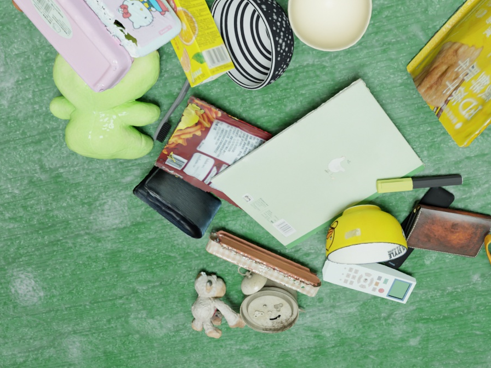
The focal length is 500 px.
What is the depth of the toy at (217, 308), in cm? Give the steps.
Opposite edges: (215, 274), (215, 338)
Real size across the view ≈ 10.4 cm
Apparent size = 338 − 274 = 64 px
Distance = focal length × real size / apparent size = 500 × 10.4 / 64 = 81.2 cm
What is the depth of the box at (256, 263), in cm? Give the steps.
Opposite edges: (209, 237), (320, 286)
Real size across the view ≈ 18.6 cm
Apparent size = √((320 − 209)² + (286 − 237)²) = 121 px
Distance = focal length × real size / apparent size = 500 × 18.6 / 121 = 76.9 cm
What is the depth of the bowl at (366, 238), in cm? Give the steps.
Opposite edges: (325, 240), (406, 240)
Real size across the view ≈ 11.8 cm
Apparent size = 406 − 325 = 81 px
Distance = focal length × real size / apparent size = 500 × 11.8 / 81 = 72.8 cm
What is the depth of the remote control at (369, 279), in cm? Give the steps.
Opposite edges: (323, 264), (412, 290)
Real size across the view ≈ 14.7 cm
Apparent size = √((412 − 323)² + (290 − 264)²) = 93 px
Distance = focal length × real size / apparent size = 500 × 14.7 / 93 = 79.0 cm
